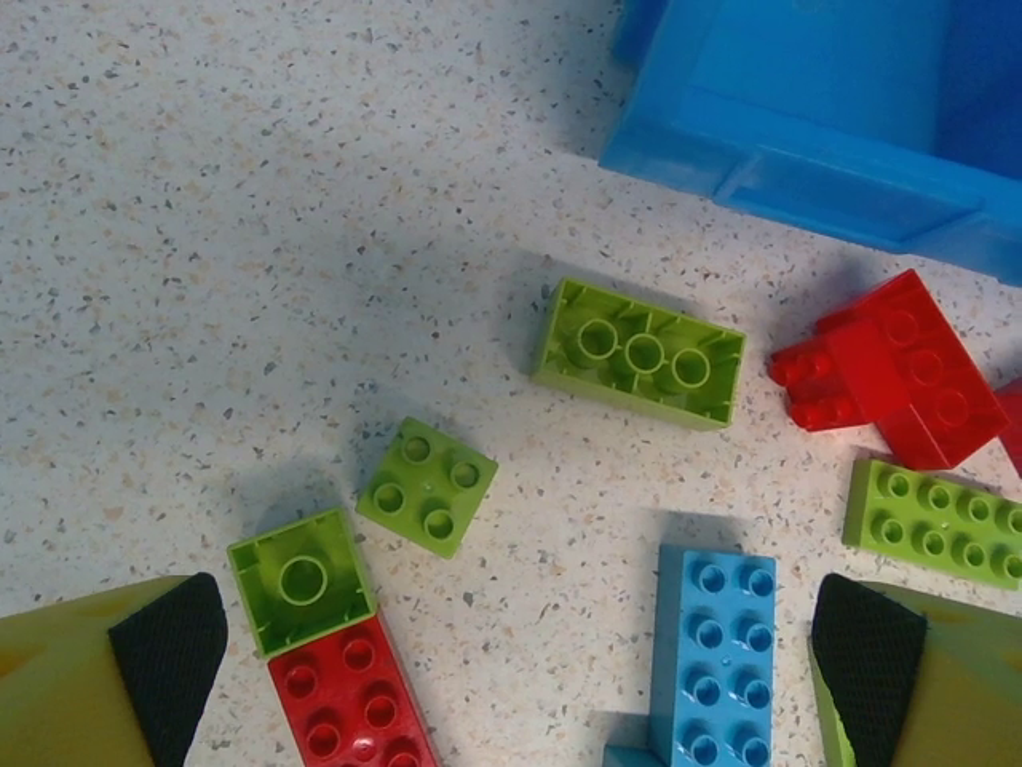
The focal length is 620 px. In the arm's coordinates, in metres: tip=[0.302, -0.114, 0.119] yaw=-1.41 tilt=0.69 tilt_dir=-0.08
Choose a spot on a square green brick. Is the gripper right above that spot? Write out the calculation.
Square green brick: at (304, 582)
Where the gripper would land: (459, 558)
Offset right in the image ≈ -0.044 m
Offset up in the image ≈ -0.006 m
Image right, in the arm's axes = (cos(yaw), sin(yaw)) = (cos(-1.41), sin(-1.41)) = (0.160, -0.987)
Image up, in the arm's axes = (-sin(yaw), cos(yaw)) = (0.987, 0.160)
Move = offset right × image right + offset up × image up = -0.044 × (0.160, -0.987) + (-0.006) × (0.987, 0.160) = (-0.013, 0.042) m
Goal = tip + move = (0.302, -0.114) + (-0.013, 0.042) = (0.289, -0.072) m
Length of the move = √((-0.013)² + 0.042²) = 0.044 m
Lined up (within 0.02 m)? 0.044 ≥ 0.02, so no
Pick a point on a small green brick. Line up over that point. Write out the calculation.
Small green brick: at (423, 494)
Where the gripper would land: (459, 558)
Offset right in the image ≈ -0.011 m
Offset up in the image ≈ 0.018 m
Image right, in the arm's axes = (cos(yaw), sin(yaw)) = (cos(-1.41), sin(-1.41)) = (0.160, -0.987)
Image up, in the arm's axes = (-sin(yaw), cos(yaw)) = (0.987, 0.160)
Move = offset right × image right + offset up × image up = -0.011 × (0.160, -0.987) + 0.018 × (0.987, 0.160) = (0.016, 0.014) m
Goal = tip + move = (0.302, -0.114) + (0.016, 0.014) = (0.318, -0.100) m
Length of the move = √(0.016² + 0.014²) = 0.021 m
Lined up already (within 0.02 m)? 0.021 ≥ 0.02, so no
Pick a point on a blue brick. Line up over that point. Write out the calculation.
Blue brick: at (711, 695)
Where the gripper would land: (459, 558)
Offset right in the image ≈ 0.075 m
Offset up in the image ≈ -0.039 m
Image right, in the arm's axes = (cos(yaw), sin(yaw)) = (cos(-1.41), sin(-1.41)) = (0.160, -0.987)
Image up, in the arm's axes = (-sin(yaw), cos(yaw)) = (0.987, 0.160)
Move = offset right × image right + offset up × image up = 0.075 × (0.160, -0.987) + (-0.039) × (0.987, 0.160) = (-0.026, -0.080) m
Goal = tip + move = (0.302, -0.114) + (-0.026, -0.080) = (0.276, -0.194) m
Length of the move = √((-0.026)² + (-0.080)²) = 0.084 m
Lined up already (within 0.02 m)? 0.084 ≥ 0.02, so no
